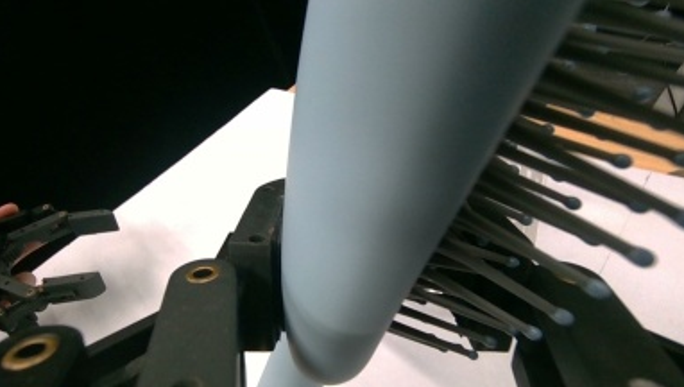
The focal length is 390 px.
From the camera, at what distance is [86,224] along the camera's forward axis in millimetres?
369

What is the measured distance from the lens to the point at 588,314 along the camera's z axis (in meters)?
0.065

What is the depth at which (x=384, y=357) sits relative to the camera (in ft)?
0.910

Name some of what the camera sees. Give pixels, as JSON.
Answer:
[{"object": "black bristles", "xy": [604, 233]}]

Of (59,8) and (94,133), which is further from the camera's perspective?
(94,133)

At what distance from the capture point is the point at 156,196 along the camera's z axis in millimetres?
512

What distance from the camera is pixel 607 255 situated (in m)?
0.286

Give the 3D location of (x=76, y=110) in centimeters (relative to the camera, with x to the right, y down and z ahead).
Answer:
(-68.9, -21.6, 98.5)

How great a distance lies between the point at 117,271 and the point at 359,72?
1.536 ft

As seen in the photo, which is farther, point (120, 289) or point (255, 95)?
point (255, 95)

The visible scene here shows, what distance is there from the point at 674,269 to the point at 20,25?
1218 millimetres

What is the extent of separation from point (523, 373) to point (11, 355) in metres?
0.083

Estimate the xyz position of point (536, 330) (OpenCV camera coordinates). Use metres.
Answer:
(0.034, 0.024, 0.068)

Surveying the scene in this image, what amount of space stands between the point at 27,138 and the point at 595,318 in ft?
3.924

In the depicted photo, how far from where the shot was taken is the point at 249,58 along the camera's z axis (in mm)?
1370

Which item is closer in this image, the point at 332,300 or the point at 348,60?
the point at 348,60

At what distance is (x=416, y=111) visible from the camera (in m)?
0.046

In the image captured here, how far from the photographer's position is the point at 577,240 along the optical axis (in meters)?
0.301
